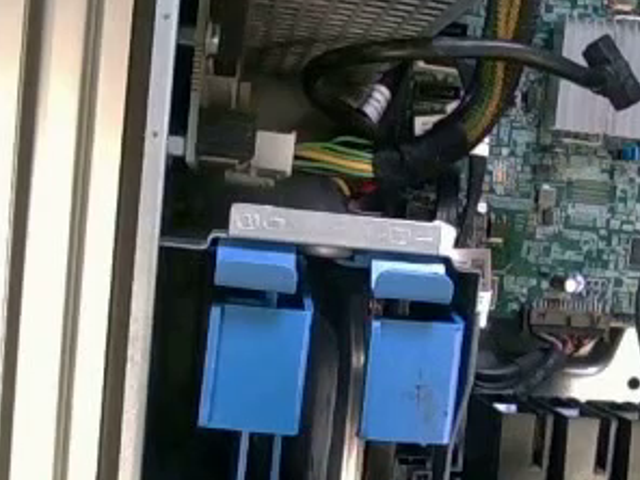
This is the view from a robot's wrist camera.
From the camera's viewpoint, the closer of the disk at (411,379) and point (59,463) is the disk at (411,379).
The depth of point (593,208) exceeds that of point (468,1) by 13.7 cm.
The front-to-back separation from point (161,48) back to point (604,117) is 16.0 cm.
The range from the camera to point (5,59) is 31.8 cm.
